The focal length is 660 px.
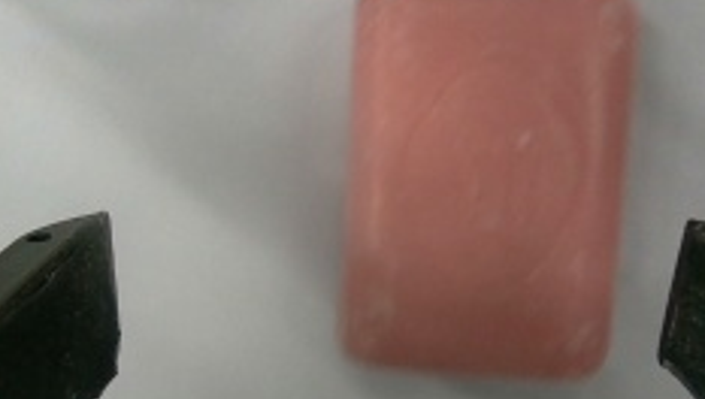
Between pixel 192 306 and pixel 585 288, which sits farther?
pixel 192 306

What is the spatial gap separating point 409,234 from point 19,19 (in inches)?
4.15

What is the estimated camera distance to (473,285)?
4.95 inches

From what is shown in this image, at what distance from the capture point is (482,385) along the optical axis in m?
0.157

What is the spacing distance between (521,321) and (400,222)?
30mm

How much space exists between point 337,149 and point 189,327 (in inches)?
2.20

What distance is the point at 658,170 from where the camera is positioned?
0.153 metres

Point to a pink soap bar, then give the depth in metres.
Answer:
(491, 176), 0.124 metres

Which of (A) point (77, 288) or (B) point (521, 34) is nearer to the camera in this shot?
(A) point (77, 288)

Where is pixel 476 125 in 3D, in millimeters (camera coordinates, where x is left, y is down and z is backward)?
(-23, -14, -124)

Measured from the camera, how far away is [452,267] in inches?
4.95

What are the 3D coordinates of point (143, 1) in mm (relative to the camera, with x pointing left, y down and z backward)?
(49, -46, -152)

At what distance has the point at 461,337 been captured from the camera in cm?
12.7

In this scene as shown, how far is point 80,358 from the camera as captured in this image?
81mm

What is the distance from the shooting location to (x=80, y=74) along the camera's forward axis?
153 millimetres

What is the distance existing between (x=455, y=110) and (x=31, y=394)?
0.282 feet

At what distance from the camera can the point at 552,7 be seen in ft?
0.404

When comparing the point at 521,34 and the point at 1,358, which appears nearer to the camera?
the point at 1,358
